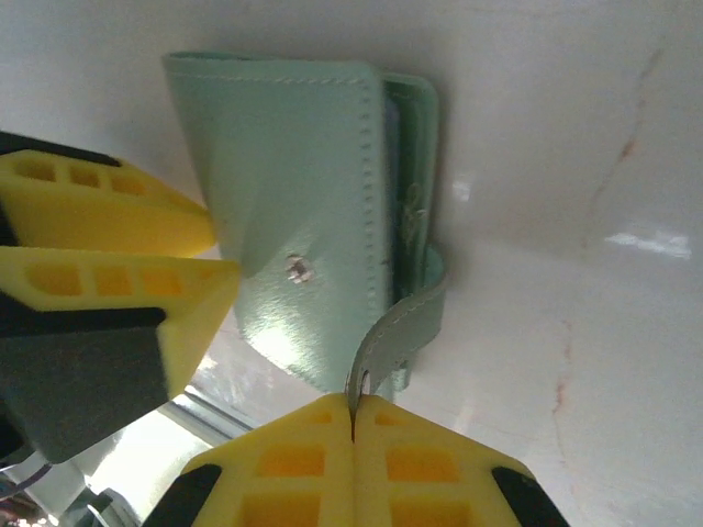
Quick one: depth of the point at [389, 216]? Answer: 4.0 inches
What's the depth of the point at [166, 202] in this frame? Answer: 5.4 inches
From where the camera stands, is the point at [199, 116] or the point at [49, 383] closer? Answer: the point at [49, 383]
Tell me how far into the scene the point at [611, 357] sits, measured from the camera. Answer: 4.4 inches
